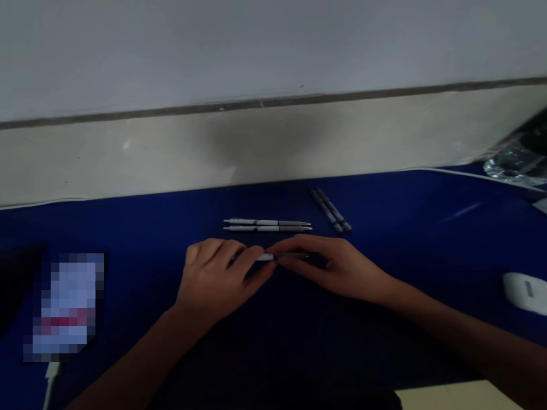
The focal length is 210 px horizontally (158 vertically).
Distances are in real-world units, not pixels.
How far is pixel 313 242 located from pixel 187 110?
0.906ft

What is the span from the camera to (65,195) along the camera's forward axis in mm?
361

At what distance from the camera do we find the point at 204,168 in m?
0.362

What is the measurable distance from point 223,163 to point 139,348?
0.338 metres

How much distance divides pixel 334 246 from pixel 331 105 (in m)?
0.254

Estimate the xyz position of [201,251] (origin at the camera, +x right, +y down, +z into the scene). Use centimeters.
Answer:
(-8.1, 6.9, 22.5)

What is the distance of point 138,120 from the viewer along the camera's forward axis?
10.84 inches

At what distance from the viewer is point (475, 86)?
0.329 metres

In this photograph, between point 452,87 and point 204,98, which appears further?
point 452,87

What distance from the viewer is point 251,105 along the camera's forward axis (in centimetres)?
28.9

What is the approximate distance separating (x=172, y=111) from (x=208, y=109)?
48 millimetres

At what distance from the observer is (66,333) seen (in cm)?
24.5

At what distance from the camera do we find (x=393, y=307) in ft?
0.718

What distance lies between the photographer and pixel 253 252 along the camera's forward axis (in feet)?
0.786

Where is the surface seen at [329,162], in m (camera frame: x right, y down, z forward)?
(0.103, -0.103, 0.403)

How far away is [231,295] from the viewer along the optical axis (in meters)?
0.213

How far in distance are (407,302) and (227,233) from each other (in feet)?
0.827

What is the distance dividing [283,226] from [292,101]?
23.7cm

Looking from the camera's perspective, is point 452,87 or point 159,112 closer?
point 159,112

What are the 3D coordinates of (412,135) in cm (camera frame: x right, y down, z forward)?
(23.6, -15.6, 38.9)
